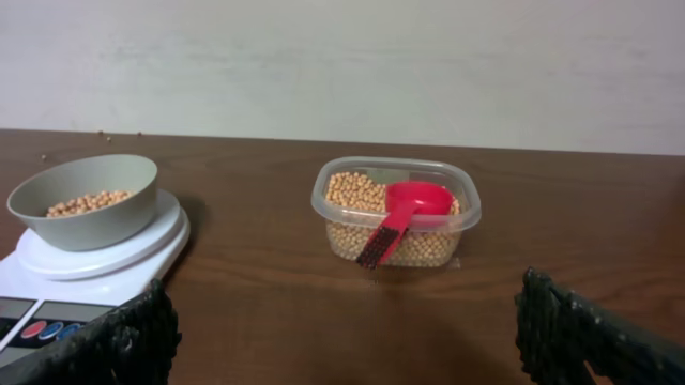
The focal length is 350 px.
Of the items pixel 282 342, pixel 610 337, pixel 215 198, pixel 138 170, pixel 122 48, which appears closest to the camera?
pixel 610 337

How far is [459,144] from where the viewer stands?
609 millimetres

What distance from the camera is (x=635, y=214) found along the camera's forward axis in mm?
425

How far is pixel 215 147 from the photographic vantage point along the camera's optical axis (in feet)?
1.962

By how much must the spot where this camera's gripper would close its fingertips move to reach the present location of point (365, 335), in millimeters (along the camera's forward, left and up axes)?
(184, -21, -82)

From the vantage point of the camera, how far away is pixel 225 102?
23.58 inches

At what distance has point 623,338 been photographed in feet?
0.200

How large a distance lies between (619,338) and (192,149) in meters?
0.614

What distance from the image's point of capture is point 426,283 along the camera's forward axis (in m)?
0.326

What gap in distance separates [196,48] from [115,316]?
57.3 centimetres

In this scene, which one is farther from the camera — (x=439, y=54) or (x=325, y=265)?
(x=439, y=54)

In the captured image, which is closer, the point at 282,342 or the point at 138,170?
the point at 282,342

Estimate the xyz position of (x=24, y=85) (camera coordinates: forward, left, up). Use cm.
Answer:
(61.3, 56.1, 18.8)

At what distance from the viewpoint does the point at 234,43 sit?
0.548 meters

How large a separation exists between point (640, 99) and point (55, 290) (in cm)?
79.8

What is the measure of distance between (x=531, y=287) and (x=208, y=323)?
270 mm

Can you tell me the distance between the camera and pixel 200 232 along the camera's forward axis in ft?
1.285

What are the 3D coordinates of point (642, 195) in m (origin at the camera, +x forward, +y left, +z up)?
(0.466, -0.411, -0.006)

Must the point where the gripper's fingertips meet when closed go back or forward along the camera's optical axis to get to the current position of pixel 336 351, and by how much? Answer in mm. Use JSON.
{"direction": "forward", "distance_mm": 172}

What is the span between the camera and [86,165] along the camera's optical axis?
360mm

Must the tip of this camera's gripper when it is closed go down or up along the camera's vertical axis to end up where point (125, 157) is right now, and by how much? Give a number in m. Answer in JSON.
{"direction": "up", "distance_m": 0.070}

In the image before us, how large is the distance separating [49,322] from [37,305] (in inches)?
0.99

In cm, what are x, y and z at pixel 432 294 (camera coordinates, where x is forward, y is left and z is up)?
(31.4, -8.5, -9.5)

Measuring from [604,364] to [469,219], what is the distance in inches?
9.69

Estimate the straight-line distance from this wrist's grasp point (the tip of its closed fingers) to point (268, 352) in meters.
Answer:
0.200

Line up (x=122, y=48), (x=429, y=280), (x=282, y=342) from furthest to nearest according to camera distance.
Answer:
1. (x=122, y=48)
2. (x=429, y=280)
3. (x=282, y=342)

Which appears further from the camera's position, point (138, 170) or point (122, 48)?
point (122, 48)
